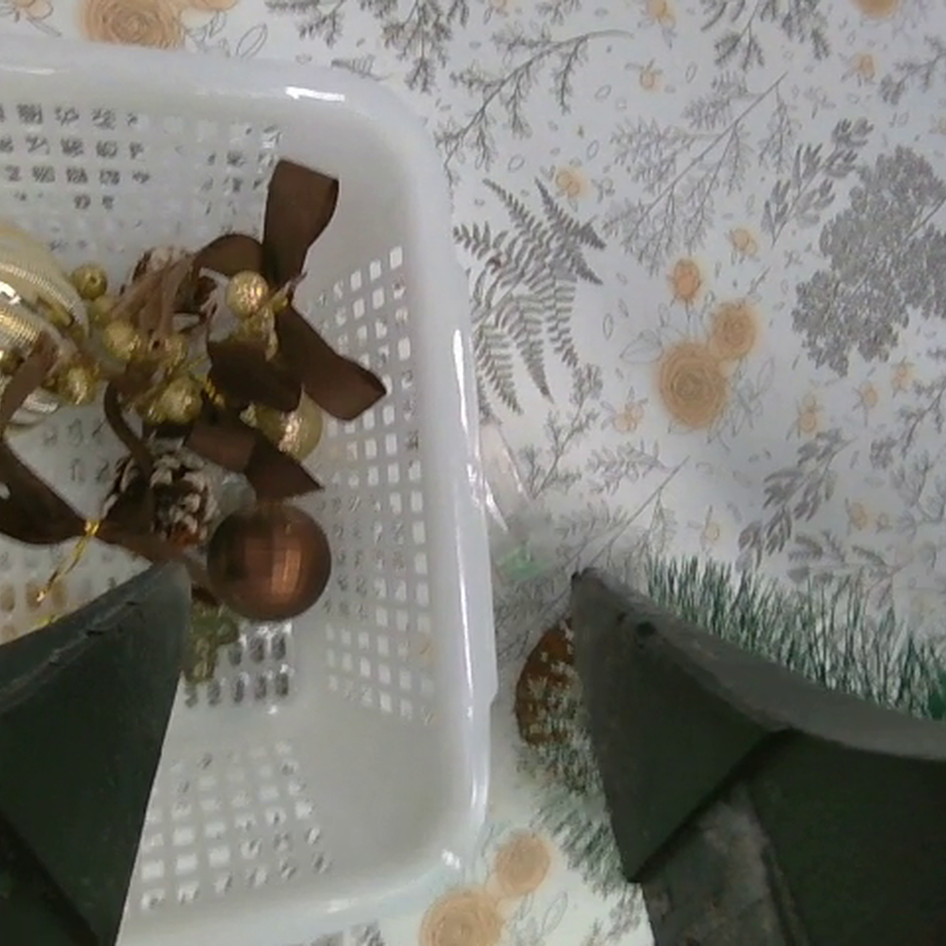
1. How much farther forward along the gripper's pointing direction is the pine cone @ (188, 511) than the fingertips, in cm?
The pine cone @ (188, 511): 8.9 cm.
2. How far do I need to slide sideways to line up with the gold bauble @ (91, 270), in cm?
Something like 11.4 cm to the left.
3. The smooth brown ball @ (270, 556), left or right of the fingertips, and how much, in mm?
41 mm to the left, more or less.
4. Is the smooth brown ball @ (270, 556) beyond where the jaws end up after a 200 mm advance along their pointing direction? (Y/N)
N.
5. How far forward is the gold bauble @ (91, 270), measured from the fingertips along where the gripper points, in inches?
It's 6.8 in.
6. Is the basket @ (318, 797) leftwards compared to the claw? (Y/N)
Y.
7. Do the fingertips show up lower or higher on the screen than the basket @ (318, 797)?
In the 2D image, the fingertips appear higher than the basket @ (318, 797).
